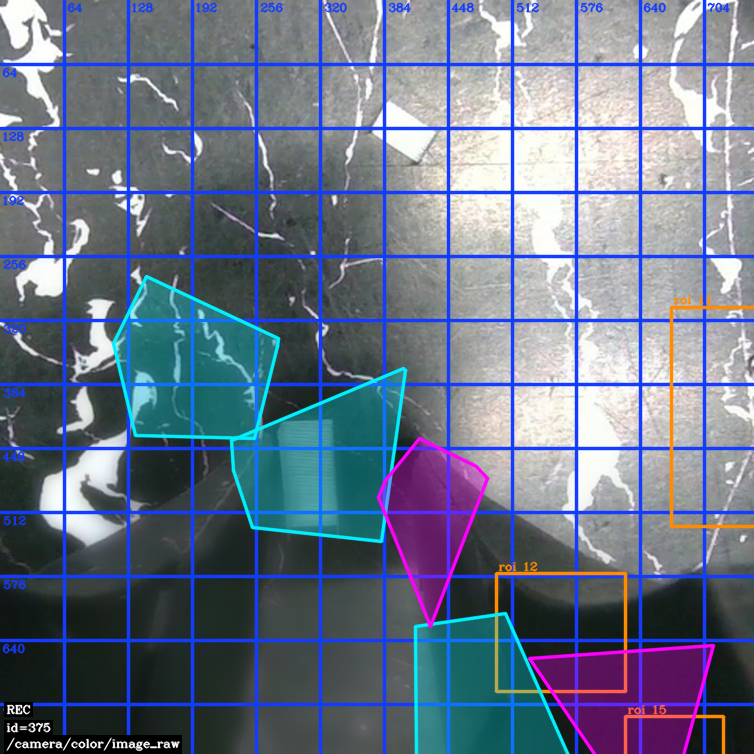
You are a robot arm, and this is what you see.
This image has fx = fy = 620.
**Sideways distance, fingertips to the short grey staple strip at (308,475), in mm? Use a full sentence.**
The sideways correction needed to align the end effector with the short grey staple strip at (308,475) is 7 mm to the left.

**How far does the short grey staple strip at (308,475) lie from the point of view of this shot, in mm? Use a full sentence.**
The image puts the short grey staple strip at (308,475) at a depth of 152 mm.

